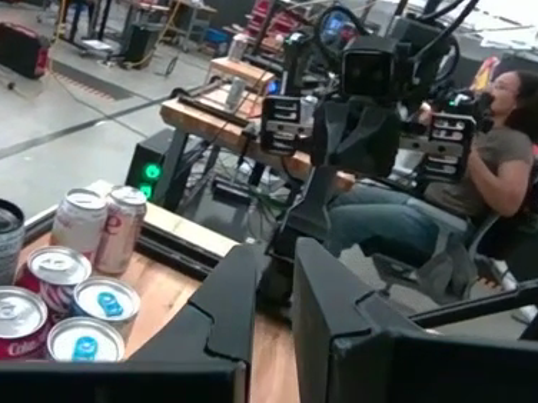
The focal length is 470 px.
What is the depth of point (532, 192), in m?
1.97
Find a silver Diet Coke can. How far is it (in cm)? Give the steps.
Location: (80, 219)
Opposite edges: (55, 215), (101, 228)
Apparent size = √((101 − 55)² + (228 − 215)²) = 48 px
True size ≈ 6.3 cm
Depth = focal length × true size / apparent size = 470 × 6.3 / 48 = 61.7 cm
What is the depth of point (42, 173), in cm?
284.0
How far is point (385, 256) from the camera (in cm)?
210.9
